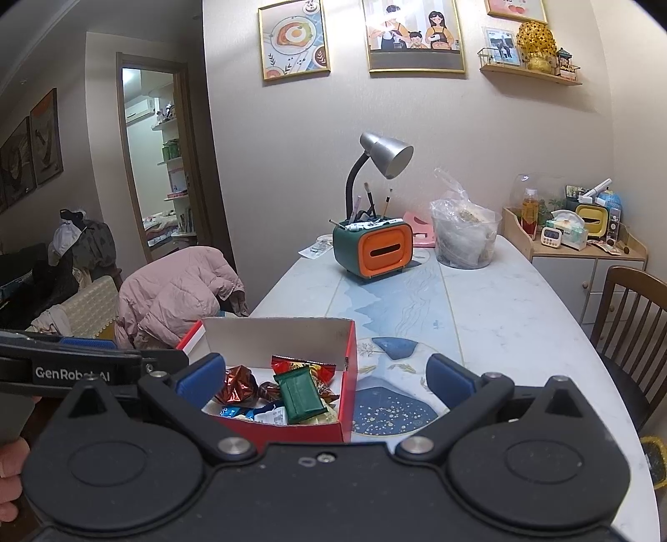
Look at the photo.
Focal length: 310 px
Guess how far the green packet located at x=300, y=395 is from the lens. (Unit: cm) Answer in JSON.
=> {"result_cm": 38.9}
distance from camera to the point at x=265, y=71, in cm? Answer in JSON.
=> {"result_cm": 106.2}
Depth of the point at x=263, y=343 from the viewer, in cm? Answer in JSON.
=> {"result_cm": 52.7}
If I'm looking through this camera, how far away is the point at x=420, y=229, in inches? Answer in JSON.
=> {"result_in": 46.4}
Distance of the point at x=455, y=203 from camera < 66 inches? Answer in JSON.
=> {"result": true}
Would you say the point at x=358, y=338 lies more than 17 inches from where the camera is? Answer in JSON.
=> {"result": true}
